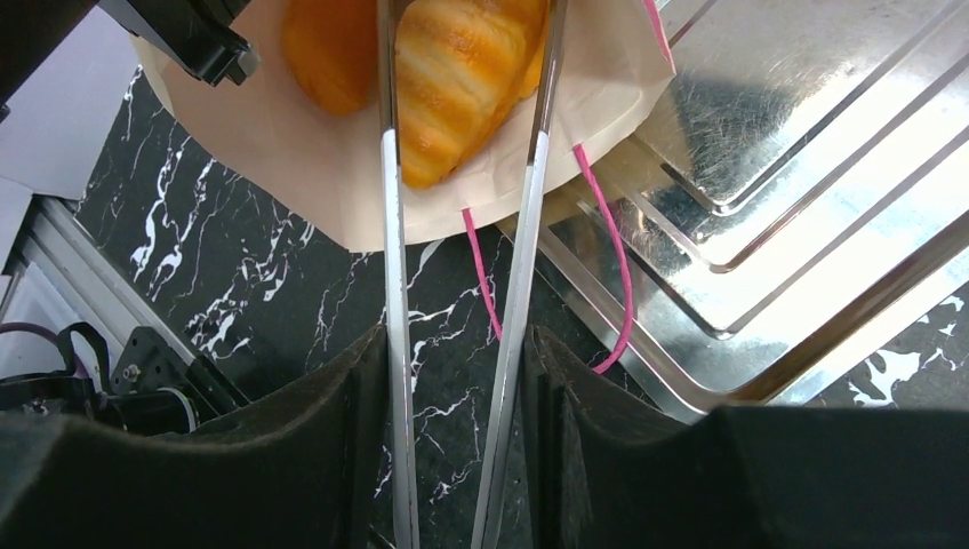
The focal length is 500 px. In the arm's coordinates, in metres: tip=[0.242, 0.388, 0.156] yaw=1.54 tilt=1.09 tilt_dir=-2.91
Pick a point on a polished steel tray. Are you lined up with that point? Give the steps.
Polished steel tray: at (785, 182)
Where the gripper would land if lowered vertically: (576, 342)
Error right in the picture ≈ 0.106 m
Error up in the picture ≈ 0.074 m
Picture right, in the arm's axes = (cos(yaw), sin(yaw)) = (cos(1.54), sin(1.54)) = (0.031, 1.000)
Picture up, in the arm's axes = (-sin(yaw), cos(yaw)) = (-1.000, 0.031)
Move = error right × picture right + error up × picture up = 0.106 × (0.031, 1.000) + 0.074 × (-1.000, 0.031) = (-0.071, 0.108) m
New position = tip + move = (0.242, 0.388) + (-0.071, 0.108) = (0.171, 0.496) m
Length of the move = √((-0.071)² + 0.108²) = 0.129 m
Lined up (within 0.02 m)? 0.129 ≥ 0.02, so no
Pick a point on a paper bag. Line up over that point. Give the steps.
Paper bag: at (301, 151)
Where the gripper would land if lowered vertically: (576, 342)
Error right in the picture ≈ -0.106 m
Error up in the picture ≈ 0.092 m
Picture right, in the arm's axes = (cos(yaw), sin(yaw)) = (cos(1.54), sin(1.54)) = (0.031, 1.000)
Picture up, in the arm's axes = (-sin(yaw), cos(yaw)) = (-1.000, 0.031)
Move = error right × picture right + error up × picture up = -0.106 × (0.031, 1.000) + 0.092 × (-1.000, 0.031) = (-0.095, -0.103) m
New position = tip + move = (0.242, 0.388) + (-0.095, -0.103) = (0.147, 0.285) m
Length of the move = √((-0.095)² + (-0.103)²) = 0.140 m
Lined up before moving (within 0.02 m)? 0.140 ≥ 0.02, so no
